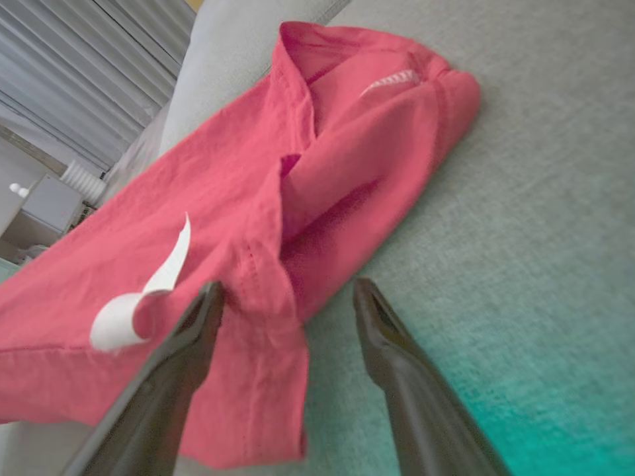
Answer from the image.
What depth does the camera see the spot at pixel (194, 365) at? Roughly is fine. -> Looking through the camera, the spot at pixel (194, 365) is about 0.08 meters away.
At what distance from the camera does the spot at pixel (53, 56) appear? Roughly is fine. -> Looking through the camera, the spot at pixel (53, 56) is about 2.80 meters away.
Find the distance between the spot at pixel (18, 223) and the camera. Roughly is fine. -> The camera's distance to the spot at pixel (18, 223) comes out to 2.13 meters.
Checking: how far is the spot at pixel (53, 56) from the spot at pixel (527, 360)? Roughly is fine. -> The actual distance between the spot at pixel (53, 56) and the spot at pixel (527, 360) is close to 4.05 meters.
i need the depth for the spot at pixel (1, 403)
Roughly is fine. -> The camera's distance to the spot at pixel (1, 403) comes out to 0.15 meters.
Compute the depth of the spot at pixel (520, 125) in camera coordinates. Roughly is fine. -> The camera's distance to the spot at pixel (520, 125) comes out to 0.12 meters.
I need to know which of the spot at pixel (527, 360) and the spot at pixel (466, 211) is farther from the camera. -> As for the spot at pixel (527, 360) and the spot at pixel (466, 211), the farther away is the spot at pixel (466, 211).
